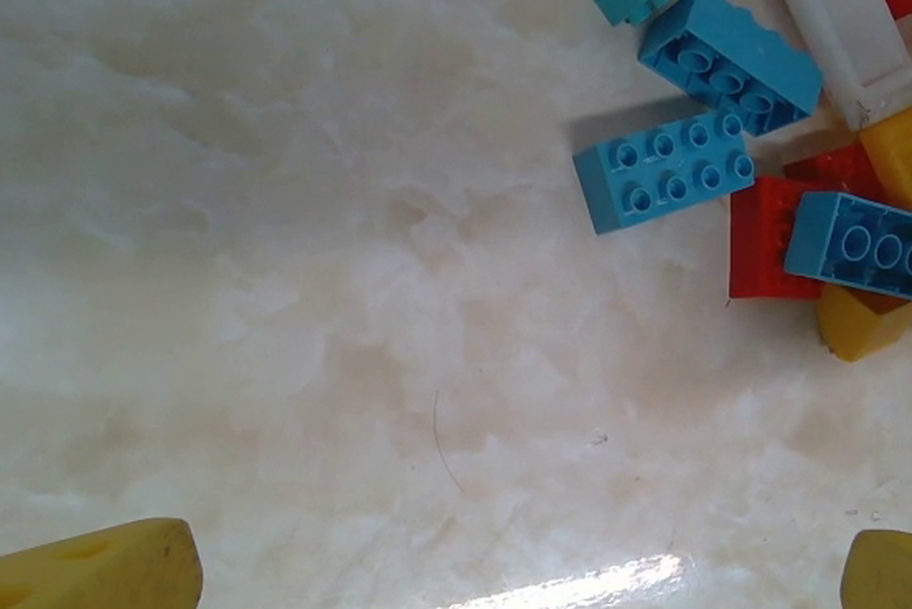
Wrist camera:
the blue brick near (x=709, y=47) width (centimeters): 3.5
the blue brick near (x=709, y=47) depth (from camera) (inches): 9.3
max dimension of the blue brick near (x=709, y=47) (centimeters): 6.7
